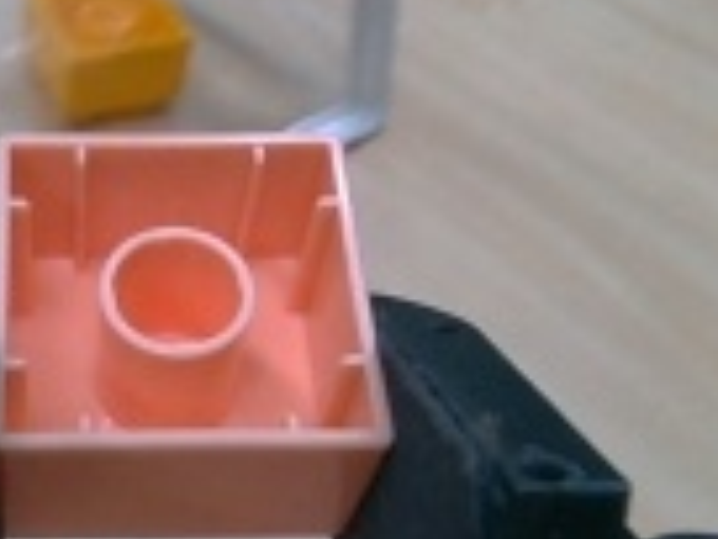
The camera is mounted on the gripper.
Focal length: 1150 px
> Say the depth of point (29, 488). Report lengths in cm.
Approximately 8.6 cm
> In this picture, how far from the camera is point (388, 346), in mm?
Approximately 93 mm
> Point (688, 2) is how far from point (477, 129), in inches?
Approximately 4.1 in
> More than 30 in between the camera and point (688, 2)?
Nope
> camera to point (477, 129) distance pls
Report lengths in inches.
Approximately 12.3 in
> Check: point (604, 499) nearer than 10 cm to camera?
Yep
